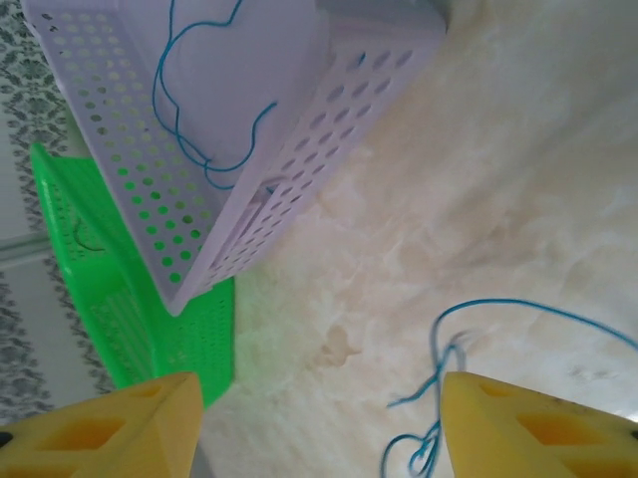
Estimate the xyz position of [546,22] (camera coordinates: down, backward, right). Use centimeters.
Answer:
(-7.9, -13.8, 8.1)

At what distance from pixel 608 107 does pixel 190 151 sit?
0.316 m

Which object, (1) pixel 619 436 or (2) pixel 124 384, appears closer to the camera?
(1) pixel 619 436

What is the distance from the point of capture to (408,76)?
176 mm

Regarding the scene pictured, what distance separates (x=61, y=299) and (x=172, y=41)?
0.611 metres

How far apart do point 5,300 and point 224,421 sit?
0.483m

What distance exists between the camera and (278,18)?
232 mm

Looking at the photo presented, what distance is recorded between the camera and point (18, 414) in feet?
2.062

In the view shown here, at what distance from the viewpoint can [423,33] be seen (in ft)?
0.494

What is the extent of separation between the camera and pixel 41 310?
712 mm

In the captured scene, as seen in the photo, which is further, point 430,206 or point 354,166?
point 354,166

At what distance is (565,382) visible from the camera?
0.557ft

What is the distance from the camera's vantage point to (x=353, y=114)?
6.85 inches

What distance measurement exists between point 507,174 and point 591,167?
0.030 meters

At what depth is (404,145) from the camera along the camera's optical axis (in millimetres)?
196

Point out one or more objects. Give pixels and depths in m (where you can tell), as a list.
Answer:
- purple basket [329,100]: 0.146 m
- blue cable [437,374]

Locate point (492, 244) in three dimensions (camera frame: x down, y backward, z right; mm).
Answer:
(1, -177, 78)

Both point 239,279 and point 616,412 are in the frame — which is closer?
point 616,412
